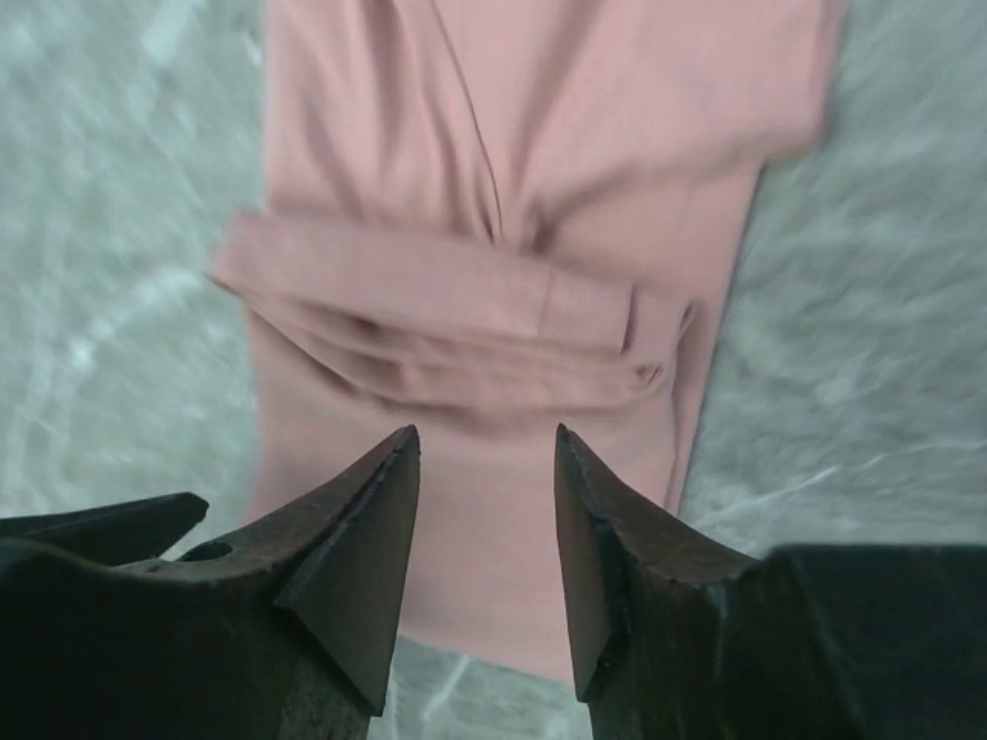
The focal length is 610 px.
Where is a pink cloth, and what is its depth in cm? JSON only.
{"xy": [488, 253], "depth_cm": 21.3}
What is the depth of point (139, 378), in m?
0.314
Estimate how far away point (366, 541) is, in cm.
9.5
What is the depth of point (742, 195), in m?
0.215
